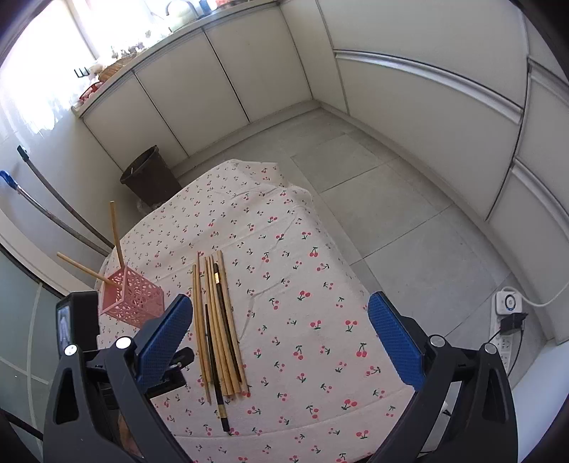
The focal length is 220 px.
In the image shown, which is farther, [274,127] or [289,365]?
[274,127]

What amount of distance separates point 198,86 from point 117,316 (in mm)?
1078

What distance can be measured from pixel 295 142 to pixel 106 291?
98.8cm

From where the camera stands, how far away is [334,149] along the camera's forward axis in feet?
2.868

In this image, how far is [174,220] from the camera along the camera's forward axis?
1.569 feet

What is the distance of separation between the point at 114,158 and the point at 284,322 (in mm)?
1304

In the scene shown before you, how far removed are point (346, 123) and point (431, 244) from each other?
76.2 centimetres

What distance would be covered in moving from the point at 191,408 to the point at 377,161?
900 mm

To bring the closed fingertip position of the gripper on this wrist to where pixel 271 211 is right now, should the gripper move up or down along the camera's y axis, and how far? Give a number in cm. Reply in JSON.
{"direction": "up", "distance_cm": 8.0}

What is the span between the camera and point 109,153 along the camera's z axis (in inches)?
35.71

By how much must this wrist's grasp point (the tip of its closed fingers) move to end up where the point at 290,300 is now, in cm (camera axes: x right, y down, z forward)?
(1.1, 5.0, 15.4)

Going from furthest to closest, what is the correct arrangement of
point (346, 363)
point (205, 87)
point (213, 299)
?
point (205, 87) > point (213, 299) > point (346, 363)

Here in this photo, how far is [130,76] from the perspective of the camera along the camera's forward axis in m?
0.672

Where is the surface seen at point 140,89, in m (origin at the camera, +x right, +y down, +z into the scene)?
(-0.709, -0.733, 0.752)

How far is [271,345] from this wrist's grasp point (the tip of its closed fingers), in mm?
162

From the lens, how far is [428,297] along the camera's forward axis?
43.1 centimetres

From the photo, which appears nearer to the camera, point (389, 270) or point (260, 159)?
point (389, 270)

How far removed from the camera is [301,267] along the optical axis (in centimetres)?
30.7

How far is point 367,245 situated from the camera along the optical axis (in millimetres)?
574

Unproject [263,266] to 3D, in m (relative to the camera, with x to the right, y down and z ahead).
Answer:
(-0.026, 0.047, 0.329)

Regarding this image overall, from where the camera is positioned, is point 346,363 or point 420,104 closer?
point 346,363

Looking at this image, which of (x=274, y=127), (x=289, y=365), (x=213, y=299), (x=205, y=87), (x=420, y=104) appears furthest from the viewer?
(x=274, y=127)

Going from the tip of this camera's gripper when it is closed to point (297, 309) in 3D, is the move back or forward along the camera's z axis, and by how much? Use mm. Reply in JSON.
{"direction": "forward", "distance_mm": 143}

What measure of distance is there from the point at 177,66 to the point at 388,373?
4.229 feet

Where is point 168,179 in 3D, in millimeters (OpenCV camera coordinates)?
(-563, -279, 969)

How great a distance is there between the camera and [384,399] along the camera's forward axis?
168mm

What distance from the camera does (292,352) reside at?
0.240 metres
